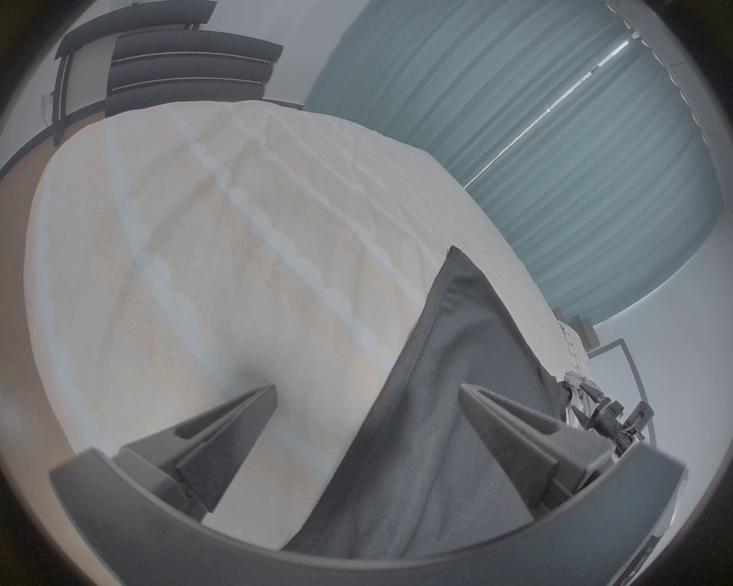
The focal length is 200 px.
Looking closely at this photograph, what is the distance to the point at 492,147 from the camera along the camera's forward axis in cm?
100.3

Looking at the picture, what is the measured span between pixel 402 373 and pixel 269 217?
15.3 centimetres

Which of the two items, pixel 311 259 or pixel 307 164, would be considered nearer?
pixel 311 259

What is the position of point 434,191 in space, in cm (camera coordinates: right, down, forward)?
(18.6, -27.5, 48.3)

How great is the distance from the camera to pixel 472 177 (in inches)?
46.36

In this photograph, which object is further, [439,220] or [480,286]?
[439,220]

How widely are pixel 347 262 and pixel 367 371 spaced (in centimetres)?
8.6

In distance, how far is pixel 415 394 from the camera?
0.424 ft

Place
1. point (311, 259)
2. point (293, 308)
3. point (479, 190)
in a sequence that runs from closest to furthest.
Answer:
point (293, 308) < point (311, 259) < point (479, 190)

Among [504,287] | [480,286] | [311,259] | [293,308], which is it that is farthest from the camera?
[504,287]

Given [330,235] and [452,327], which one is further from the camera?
[452,327]

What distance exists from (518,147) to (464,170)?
41.7cm

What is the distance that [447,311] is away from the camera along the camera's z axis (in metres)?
0.20

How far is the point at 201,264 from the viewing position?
9.3 cm

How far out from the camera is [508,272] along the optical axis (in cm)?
55.2

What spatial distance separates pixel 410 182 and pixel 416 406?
42.4cm

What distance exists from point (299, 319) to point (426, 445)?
120 mm

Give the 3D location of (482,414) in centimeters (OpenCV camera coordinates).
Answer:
(4.9, 5.1, 6.7)

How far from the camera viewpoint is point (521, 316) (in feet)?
1.35

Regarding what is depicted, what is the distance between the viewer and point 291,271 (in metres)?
0.13

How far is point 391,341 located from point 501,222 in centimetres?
156.3

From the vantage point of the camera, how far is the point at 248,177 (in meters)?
0.14

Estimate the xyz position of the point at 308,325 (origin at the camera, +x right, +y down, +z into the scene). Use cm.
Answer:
(-3.5, 2.0, 11.7)
